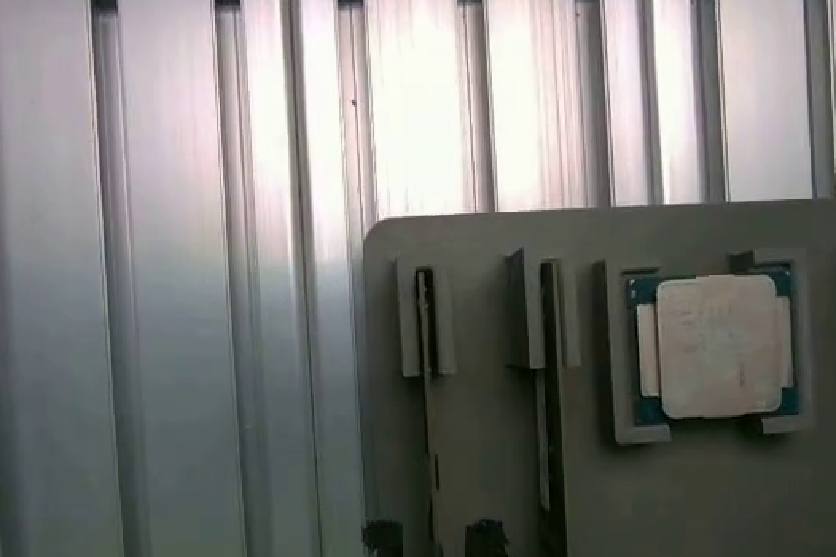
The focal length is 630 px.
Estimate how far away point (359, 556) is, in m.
0.206
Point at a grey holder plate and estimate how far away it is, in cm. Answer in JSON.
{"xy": [730, 518], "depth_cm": 20.5}
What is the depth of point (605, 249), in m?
0.204
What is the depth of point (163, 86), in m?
0.204
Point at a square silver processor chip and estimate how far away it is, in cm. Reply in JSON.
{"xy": [718, 322], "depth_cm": 19.1}
